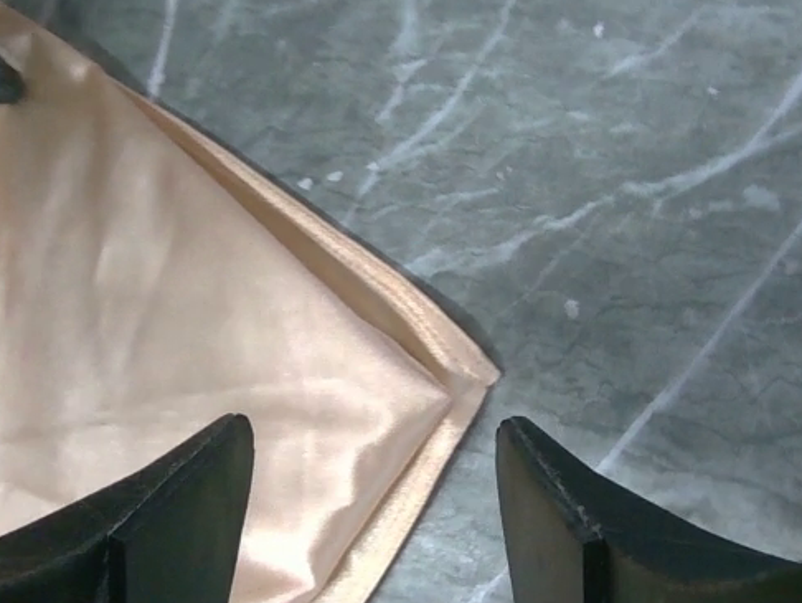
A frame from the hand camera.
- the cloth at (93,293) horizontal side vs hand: Left
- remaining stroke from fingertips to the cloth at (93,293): 10 cm
